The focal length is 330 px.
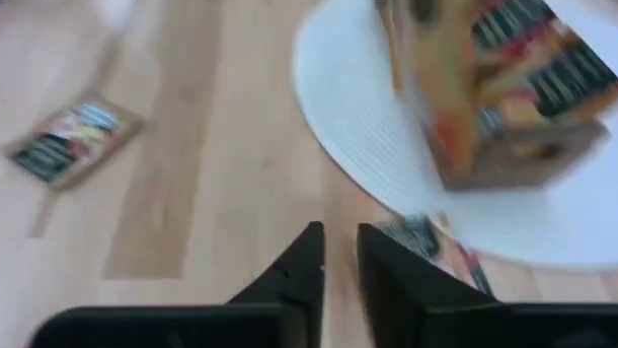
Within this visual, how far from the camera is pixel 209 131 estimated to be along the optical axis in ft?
0.838

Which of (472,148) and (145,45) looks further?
(145,45)

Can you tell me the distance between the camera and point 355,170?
0.790 feet

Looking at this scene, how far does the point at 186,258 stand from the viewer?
200mm

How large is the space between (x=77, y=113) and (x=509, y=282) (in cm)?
32.8

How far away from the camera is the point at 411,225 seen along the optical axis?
208mm

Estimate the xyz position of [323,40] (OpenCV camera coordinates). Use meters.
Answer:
(0.014, -0.131, 0.324)

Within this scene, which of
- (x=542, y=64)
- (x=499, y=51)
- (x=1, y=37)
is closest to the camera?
(x=542, y=64)

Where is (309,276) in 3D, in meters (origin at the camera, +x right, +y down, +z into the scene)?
(0.000, 0.021, 0.069)

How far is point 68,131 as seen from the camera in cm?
24.2

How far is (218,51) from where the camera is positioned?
30.9 cm

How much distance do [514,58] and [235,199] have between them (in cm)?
22.3

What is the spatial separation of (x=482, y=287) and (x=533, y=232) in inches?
2.37

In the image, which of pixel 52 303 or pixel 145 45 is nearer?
pixel 52 303

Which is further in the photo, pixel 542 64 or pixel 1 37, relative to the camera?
pixel 1 37

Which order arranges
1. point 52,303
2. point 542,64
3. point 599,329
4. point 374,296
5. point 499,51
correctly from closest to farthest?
point 599,329
point 374,296
point 52,303
point 542,64
point 499,51

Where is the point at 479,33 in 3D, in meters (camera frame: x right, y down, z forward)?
(0.137, -0.112, 0.263)

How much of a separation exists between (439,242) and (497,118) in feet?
0.325

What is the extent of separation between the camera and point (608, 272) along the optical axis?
0.686 feet

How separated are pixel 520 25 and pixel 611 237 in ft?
0.535

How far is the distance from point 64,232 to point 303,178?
15.7 centimetres

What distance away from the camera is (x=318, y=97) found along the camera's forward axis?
0.919 ft

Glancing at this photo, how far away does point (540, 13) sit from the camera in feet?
0.781
